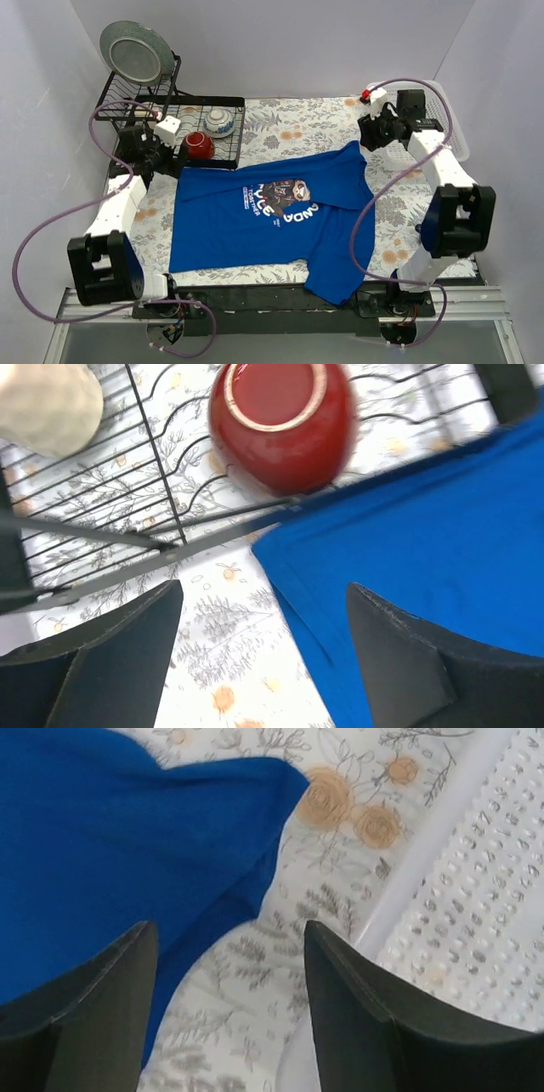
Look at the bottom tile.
How far left or right should I steer the arm to line up with the basket at pixel (527,877)? Answer in centimetres.
Right by 19.5 centimeters.

In gripper-forward terms, how far away is the basket at pixel (527,877) from the tips? Answer in centimetres.
11.8 centimeters.

